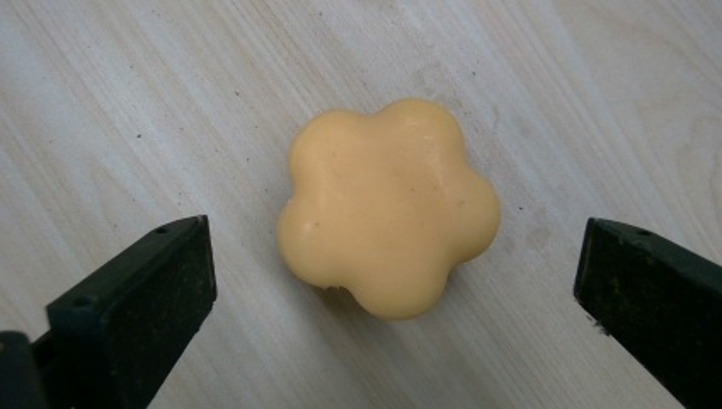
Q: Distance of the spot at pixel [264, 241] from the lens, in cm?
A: I'd estimate 13.2 centimeters.
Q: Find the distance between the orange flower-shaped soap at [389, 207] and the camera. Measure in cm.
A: Depth: 10.0 centimeters.
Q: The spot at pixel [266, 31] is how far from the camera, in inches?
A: Roughly 5.3 inches from the viewpoint.
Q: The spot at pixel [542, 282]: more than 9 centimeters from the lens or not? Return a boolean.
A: True
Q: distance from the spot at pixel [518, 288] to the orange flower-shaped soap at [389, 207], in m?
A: Around 0.068 meters, point to point.
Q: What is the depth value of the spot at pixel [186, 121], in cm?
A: Close to 13.3 centimeters.
